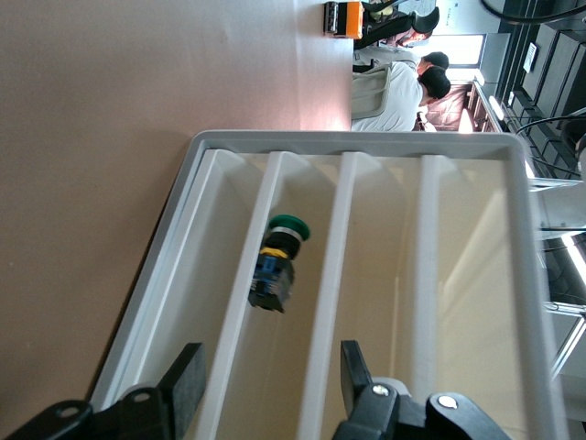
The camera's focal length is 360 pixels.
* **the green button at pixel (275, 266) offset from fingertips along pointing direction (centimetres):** 11.7
